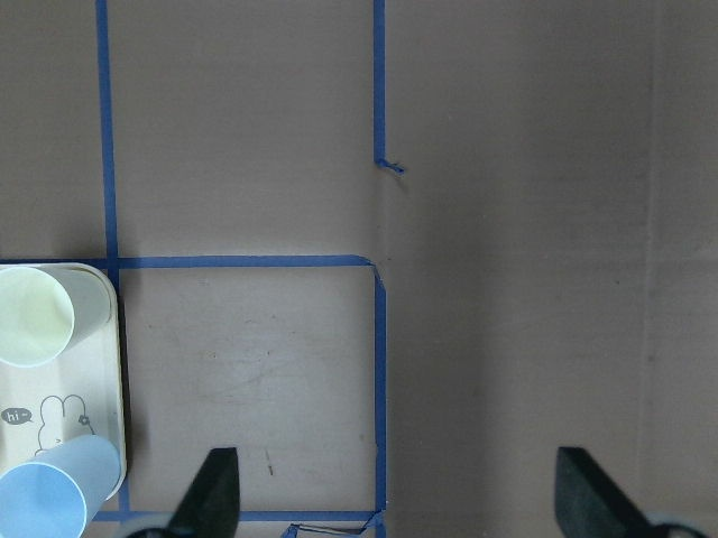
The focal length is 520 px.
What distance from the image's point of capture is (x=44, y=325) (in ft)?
1.510

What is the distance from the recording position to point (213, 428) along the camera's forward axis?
0.482m

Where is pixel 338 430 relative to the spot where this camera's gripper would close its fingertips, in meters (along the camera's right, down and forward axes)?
(-0.036, 0.092, 0.320)

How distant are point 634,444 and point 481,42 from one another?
39.0cm

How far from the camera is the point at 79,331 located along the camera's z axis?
1.361ft

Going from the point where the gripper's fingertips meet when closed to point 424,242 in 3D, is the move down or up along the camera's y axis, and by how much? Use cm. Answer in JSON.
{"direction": "up", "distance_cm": 8.1}

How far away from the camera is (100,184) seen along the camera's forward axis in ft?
1.514

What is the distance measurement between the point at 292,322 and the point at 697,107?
40.5 cm

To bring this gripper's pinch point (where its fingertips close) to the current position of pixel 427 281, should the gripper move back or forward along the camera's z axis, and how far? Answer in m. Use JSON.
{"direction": "forward", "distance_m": 0.306}

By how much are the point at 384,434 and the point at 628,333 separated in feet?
0.791

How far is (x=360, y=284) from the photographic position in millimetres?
467

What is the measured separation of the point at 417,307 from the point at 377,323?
1.54 inches

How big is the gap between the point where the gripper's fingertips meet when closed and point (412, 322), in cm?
31.2

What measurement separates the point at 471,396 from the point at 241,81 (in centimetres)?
34.9

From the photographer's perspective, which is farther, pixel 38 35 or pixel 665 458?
pixel 665 458

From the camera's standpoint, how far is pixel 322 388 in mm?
477

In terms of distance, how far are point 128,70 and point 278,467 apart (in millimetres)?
383

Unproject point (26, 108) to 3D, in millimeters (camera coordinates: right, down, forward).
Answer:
(-297, -141, 455)

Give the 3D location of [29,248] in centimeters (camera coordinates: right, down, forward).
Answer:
(-30.3, -1.8, 46.9)

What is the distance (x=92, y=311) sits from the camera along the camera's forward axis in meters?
0.430

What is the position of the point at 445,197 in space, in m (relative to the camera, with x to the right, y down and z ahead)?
(0.073, -0.063, 0.460)

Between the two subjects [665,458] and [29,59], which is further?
[665,458]

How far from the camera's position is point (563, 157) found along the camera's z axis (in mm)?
456

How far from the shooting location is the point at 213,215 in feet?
1.519
